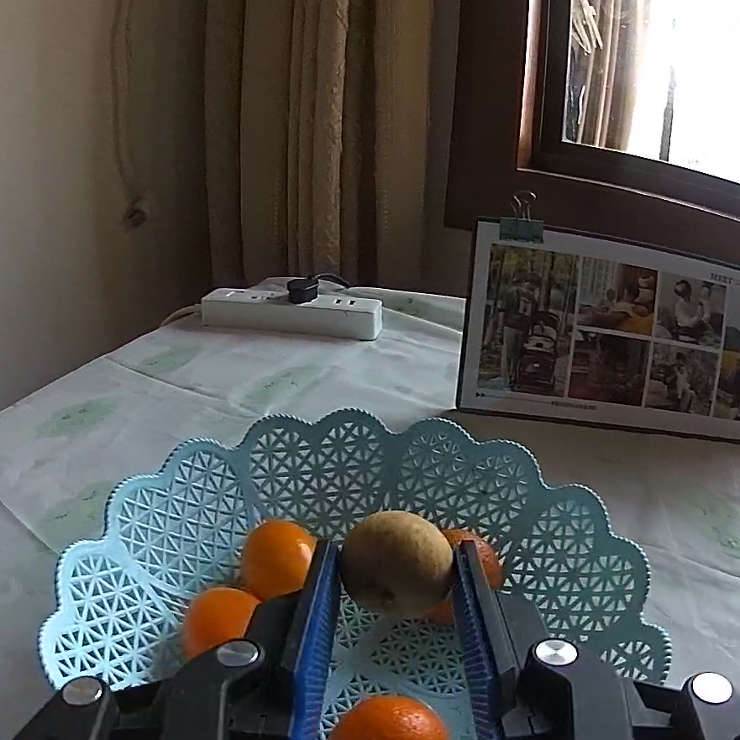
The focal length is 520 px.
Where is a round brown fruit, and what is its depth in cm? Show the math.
Position in the image: (396, 563)
Opposite edges: (339, 562), (452, 566)
Size in pixels = √((452 − 339)² + (566 − 562)²) = 113 px
True size ≈ 2.6 cm
Depth = focal length × true size / size in pixels = 520 × 2.6 / 113 = 12.0 cm
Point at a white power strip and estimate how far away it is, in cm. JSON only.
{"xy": [293, 311], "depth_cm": 49.0}
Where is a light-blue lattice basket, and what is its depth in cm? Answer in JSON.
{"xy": [574, 542], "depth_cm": 20.6}
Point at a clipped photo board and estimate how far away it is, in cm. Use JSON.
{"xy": [629, 336], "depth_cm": 35.8}
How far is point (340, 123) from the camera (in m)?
0.656
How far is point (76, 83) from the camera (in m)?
0.509
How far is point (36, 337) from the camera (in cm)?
60.7
